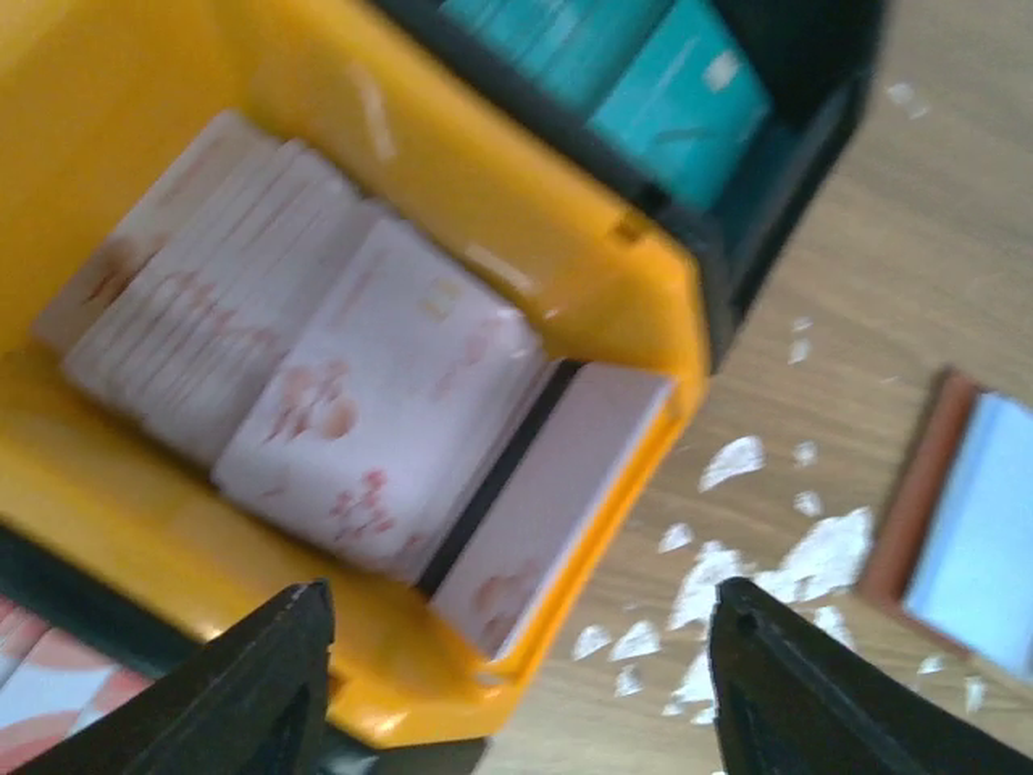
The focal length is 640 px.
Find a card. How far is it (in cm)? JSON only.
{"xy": [533, 528], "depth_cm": 17.0}
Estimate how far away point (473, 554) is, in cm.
18.0
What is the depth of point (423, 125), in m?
0.143
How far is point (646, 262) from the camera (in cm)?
14.2
